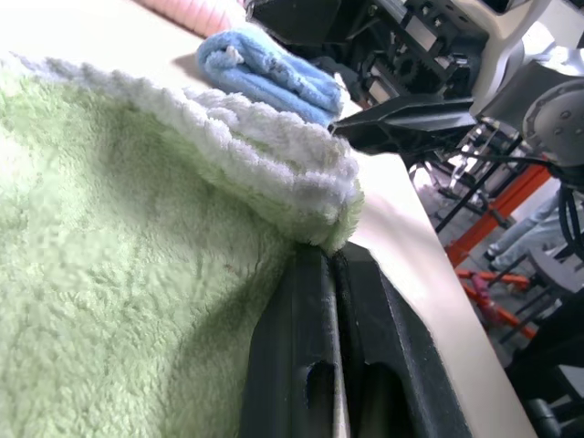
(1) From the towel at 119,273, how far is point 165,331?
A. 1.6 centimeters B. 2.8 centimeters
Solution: A
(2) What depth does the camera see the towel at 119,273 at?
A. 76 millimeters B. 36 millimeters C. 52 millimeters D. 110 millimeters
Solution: A
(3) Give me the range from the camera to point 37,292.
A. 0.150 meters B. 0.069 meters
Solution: B
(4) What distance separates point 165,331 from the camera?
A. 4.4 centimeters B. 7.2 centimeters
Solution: B
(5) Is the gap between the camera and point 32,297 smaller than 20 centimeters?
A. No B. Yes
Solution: B
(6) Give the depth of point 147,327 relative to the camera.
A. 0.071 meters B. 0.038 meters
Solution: A
